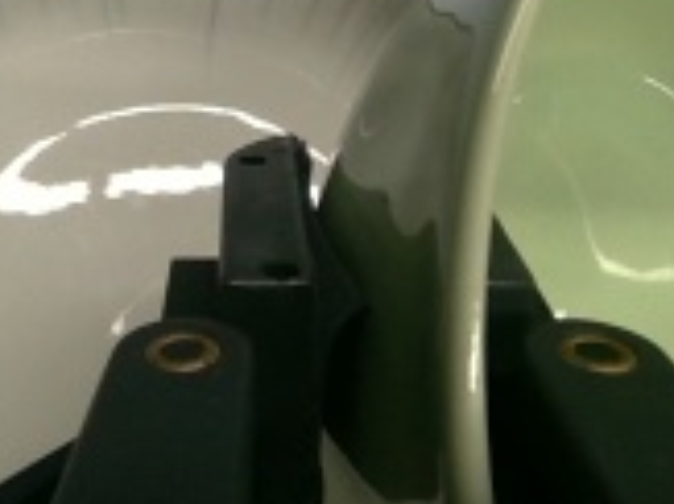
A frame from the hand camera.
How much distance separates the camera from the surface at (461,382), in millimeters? 68
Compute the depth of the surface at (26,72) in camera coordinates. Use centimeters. 15.7
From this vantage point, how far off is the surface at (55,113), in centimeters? 16.0
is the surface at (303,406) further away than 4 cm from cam Yes
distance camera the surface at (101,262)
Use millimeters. 161
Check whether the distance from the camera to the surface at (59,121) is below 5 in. No
